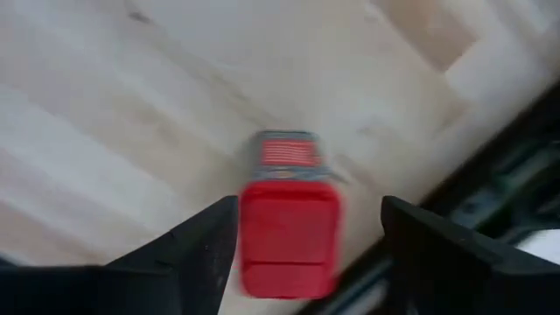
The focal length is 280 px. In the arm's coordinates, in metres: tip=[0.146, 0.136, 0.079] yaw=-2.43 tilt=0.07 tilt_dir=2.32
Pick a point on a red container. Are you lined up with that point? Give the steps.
Red container: pixel (289, 236)
Going straight down, the gripper lands at: (309, 180)
Offset right in the image ≈ -0.010 m
Offset up in the image ≈ -0.025 m
Image right, in the arm's axes = (cos(yaw), sin(yaw)) = (cos(-2.43), sin(-2.43)) = (-0.757, -0.653)
Image up, in the arm's axes = (-sin(yaw), cos(yaw)) = (0.653, -0.757)
Move = offset right × image right + offset up × image up = -0.010 × (-0.757, -0.653) + (-0.025) × (0.653, -0.757) = (-0.009, 0.025) m
New position = tip + move = (0.146, 0.136) + (-0.009, 0.025) = (0.137, 0.161) m
Length of the move = √((-0.009)² + 0.025²) = 0.027 m
Lined up (within 0.02 m)? 0.027 ≥ 0.02, so no
